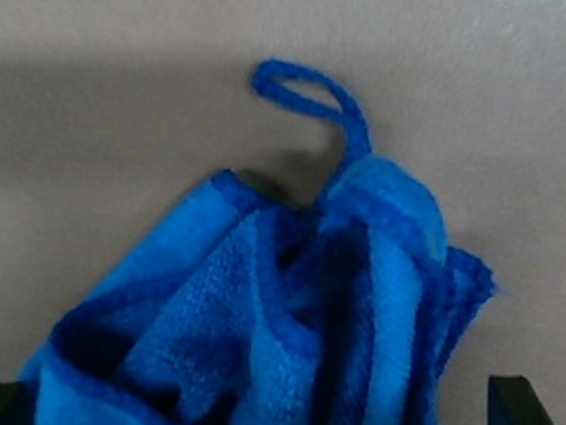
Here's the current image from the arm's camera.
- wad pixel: (248, 420)
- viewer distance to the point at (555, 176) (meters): 0.182
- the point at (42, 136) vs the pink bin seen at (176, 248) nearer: Not in this picture
